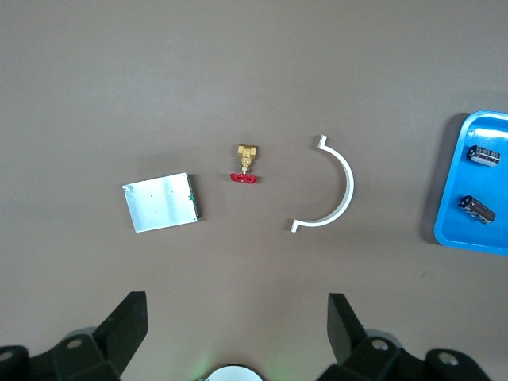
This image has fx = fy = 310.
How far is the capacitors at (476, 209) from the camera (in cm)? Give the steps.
Real size ≈ 7.0 cm
Edges: (461, 198), (492, 221)
Size in the image = √((492 - 461)² + (221 - 198)²) = 39 px
Distance from the camera = focal length · real size / size in the image = 310 · 7.0 / 39 = 55.6 cm
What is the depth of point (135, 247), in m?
0.66
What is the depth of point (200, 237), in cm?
65.0
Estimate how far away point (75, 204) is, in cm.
64.7
